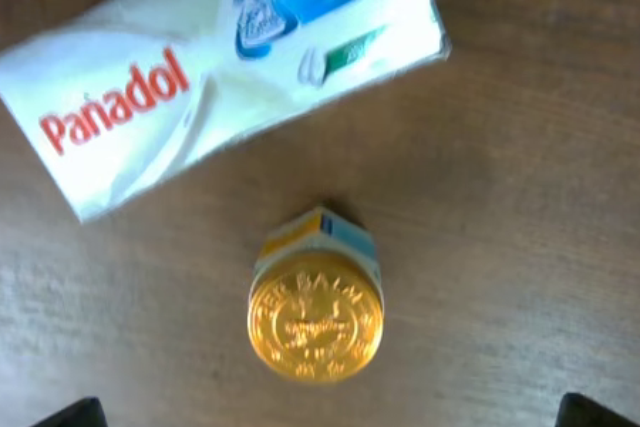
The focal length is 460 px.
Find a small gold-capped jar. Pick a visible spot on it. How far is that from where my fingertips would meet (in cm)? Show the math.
Where the fingertips would meet: at (331, 421), depth ≈ 9.5 cm
Small gold-capped jar: at (316, 306), depth ≈ 12.7 cm
Ahead = object depth - fingertip depth = 12.7 - 9.5 = 3.2 cm
Right of the fingertips ≈ -0.4 cm
Down from the fingertips ≈ -2.0 cm
Straight-line distance = √(ahead² + right² + down²) = √(3.2² + (-0.4)² + (-2.0)²) = 3.8 cm
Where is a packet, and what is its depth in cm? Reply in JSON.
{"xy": [161, 78], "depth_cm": 12.3}
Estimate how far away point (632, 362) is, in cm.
19.4
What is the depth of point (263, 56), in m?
0.12
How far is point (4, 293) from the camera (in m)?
0.18
